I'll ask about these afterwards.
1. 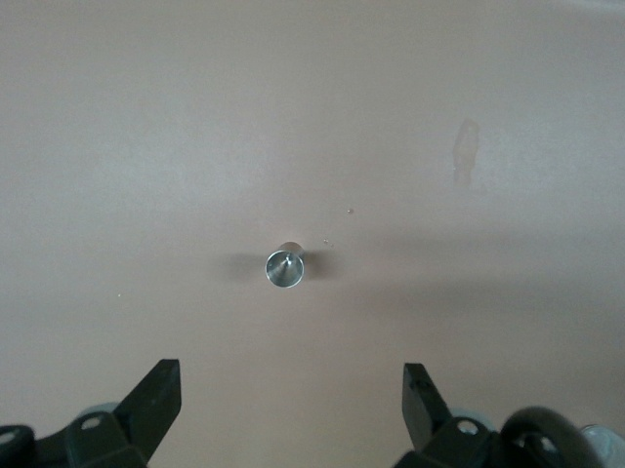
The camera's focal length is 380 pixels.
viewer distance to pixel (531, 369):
62 cm.
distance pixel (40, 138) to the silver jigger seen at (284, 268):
43 cm.
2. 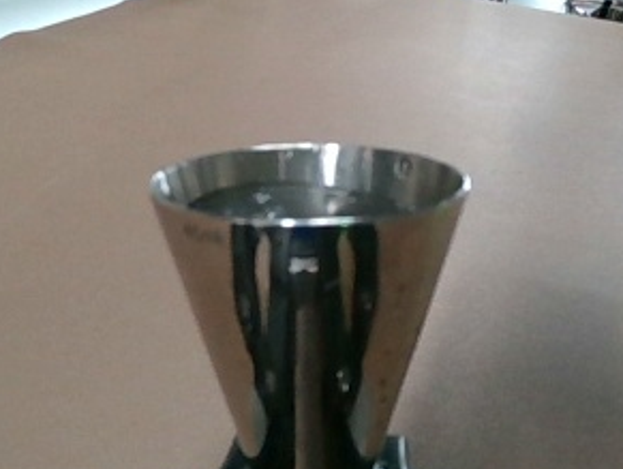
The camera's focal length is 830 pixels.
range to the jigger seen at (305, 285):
10 cm.
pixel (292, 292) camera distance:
10 cm.
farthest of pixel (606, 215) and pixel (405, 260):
Pixel (606, 215).
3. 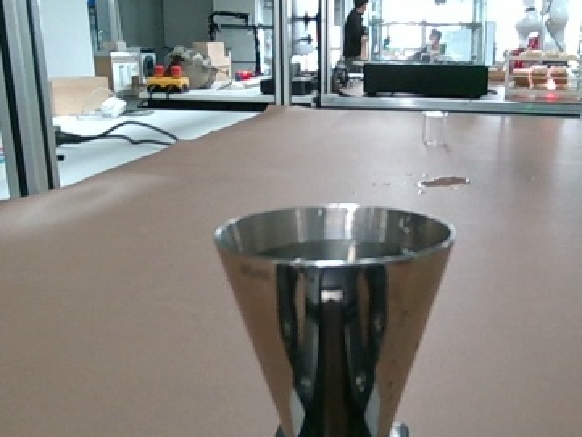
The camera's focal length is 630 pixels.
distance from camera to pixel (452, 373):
35 cm.
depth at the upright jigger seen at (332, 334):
10 cm.
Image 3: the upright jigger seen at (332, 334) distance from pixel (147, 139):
127 cm.
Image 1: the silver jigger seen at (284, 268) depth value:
51 cm.
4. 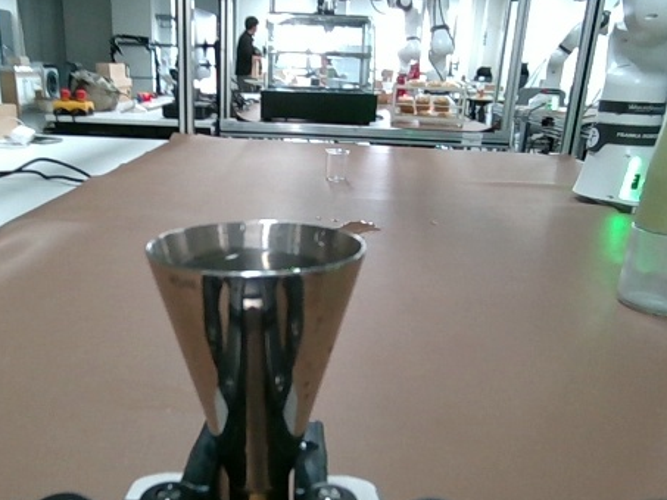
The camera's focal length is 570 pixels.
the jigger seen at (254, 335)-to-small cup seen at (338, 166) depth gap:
119 cm.
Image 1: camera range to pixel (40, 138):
58 cm.
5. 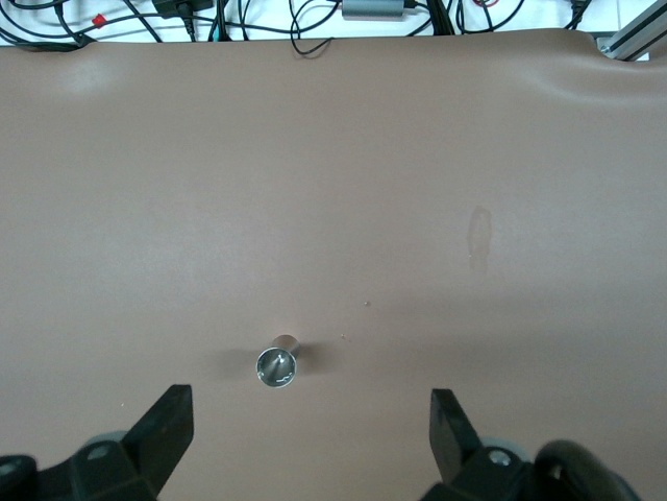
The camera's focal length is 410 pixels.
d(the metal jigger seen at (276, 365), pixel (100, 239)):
34 cm.
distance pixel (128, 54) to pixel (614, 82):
76 cm.
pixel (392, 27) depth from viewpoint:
63 cm.
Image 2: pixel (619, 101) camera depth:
73 cm.
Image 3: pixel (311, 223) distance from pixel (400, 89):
236 cm.
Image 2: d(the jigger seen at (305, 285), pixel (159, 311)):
28 cm.
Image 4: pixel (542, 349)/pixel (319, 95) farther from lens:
Pixel (319, 95).
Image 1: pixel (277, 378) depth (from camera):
62 cm.
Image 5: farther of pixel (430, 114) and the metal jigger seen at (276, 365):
Pixel (430, 114).
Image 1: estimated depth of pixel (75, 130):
57 cm.
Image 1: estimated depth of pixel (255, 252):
59 cm.
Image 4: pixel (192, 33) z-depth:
165 cm.
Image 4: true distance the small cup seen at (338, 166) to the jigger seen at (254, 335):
121 cm.
